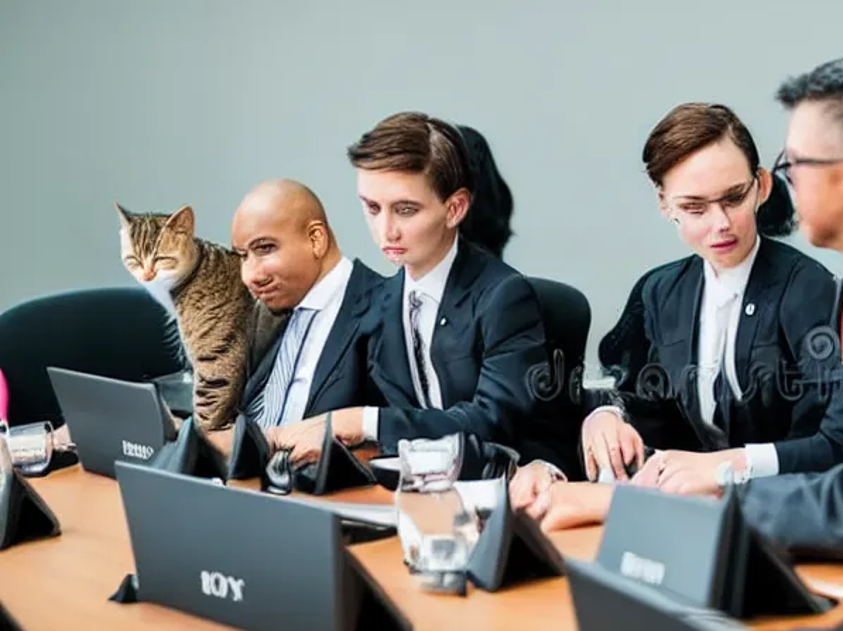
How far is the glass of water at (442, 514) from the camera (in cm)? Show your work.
Opposite edges: (427, 439), (447, 594)
Physical size: about 21.3 cm
Apparent size = sqrt((447 - 427)^2 + (594 - 439)^2) = 156 px
Focal length: about 1230 px
Distance = focal length * physical size / apparent size = 1230 * 21.3 / 156 = 167.9 cm
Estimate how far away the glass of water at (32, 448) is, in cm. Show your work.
Opposite edges: (30, 423), (30, 475)
Physical size: about 10.1 cm
Apparent size = 475 - 423 = 52 px
Distance = focal length * physical size / apparent size = 1230 * 10.1 / 52 = 238.9 cm
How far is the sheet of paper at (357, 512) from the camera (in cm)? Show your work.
Opposite edges: (327, 509), (397, 515)
Physical size: about 10.8 cm
Apparent size = sqrt((397 - 327)^2 + (515 - 509)^2) = 70 px
Distance = focal length * physical size / apparent size = 1230 * 10.8 / 70 = 189.8 cm
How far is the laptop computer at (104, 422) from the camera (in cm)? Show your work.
Opposite edges: (73, 371), (113, 477)
Physical size: about 21.2 cm
Apparent size = sqrt((113 - 73)^2 + (477 - 371)^2) = 113 px
Distance = focal length * physical size / apparent size = 1230 * 21.2 / 113 = 230.8 cm
